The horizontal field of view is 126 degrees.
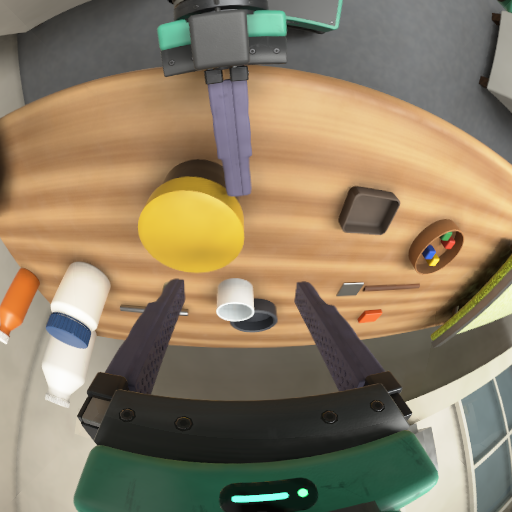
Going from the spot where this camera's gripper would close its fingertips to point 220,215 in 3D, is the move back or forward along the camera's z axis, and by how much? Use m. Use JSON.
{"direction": "forward", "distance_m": 0.039}

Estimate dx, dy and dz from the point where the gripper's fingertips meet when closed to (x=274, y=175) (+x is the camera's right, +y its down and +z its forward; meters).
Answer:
(0.033, -0.122, 0.103)

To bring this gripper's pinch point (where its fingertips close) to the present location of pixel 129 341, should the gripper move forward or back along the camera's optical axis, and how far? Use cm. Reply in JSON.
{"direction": "back", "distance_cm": 8.0}

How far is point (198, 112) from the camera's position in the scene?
20.6 cm

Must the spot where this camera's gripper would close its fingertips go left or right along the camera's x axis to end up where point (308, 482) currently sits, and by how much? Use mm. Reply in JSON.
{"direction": "right", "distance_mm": 22}

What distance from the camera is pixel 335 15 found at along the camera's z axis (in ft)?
1.44

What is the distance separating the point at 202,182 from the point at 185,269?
103 mm

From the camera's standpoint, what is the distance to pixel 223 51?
9.1cm

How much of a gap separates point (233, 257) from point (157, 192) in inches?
4.08

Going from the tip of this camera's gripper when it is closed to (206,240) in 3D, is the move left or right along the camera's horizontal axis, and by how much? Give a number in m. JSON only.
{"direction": "left", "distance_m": 0.038}

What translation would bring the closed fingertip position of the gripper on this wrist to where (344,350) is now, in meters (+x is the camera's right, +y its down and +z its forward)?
(0.050, 0.016, -0.074)

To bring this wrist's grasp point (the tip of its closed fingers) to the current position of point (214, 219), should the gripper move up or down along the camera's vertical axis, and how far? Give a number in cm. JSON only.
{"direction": "up", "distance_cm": 5.9}

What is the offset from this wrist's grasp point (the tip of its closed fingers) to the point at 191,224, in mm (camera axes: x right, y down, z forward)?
(-49, -55, 44)

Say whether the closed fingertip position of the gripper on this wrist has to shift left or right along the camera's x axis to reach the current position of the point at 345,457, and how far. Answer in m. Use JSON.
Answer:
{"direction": "right", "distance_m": 0.031}

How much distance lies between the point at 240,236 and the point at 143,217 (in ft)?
0.32

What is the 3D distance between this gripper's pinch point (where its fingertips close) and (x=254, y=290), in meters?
0.28

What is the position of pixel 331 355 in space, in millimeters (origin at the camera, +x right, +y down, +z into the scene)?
(36, 47, 100)

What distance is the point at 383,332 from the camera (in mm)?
672

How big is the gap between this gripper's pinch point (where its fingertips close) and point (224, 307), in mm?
275

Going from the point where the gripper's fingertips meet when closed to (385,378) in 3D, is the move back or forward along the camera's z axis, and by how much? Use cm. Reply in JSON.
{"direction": "back", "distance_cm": 9.6}
